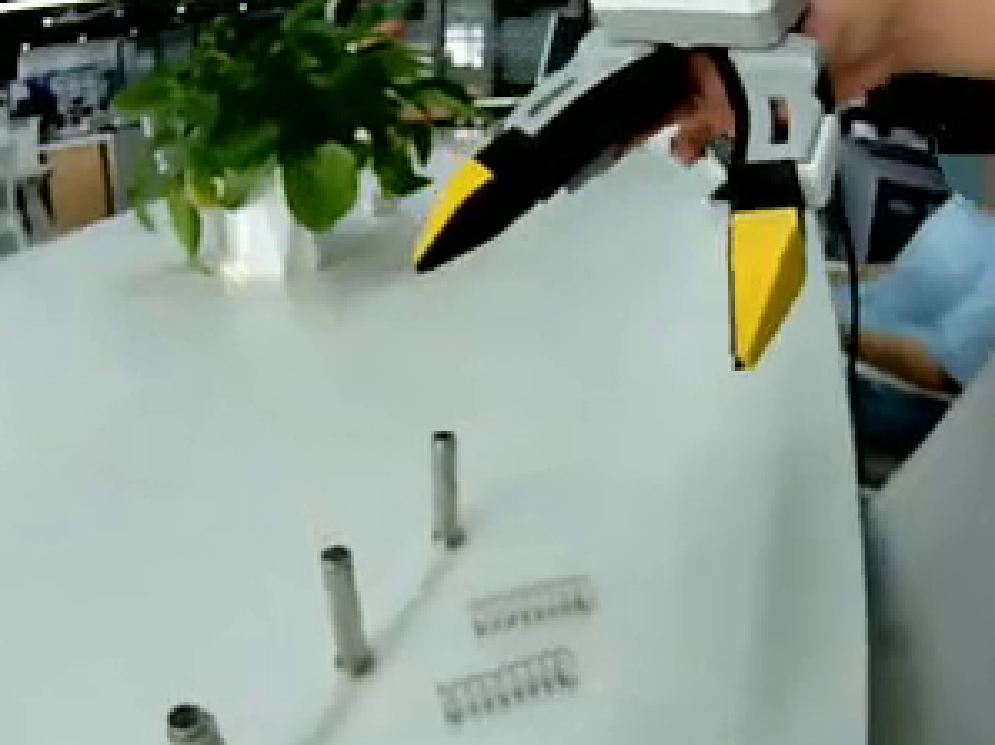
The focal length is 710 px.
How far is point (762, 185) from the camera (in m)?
0.199
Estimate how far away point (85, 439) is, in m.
0.431
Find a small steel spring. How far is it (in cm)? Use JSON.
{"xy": [539, 676], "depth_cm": 27.1}
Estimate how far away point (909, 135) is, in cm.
258.8
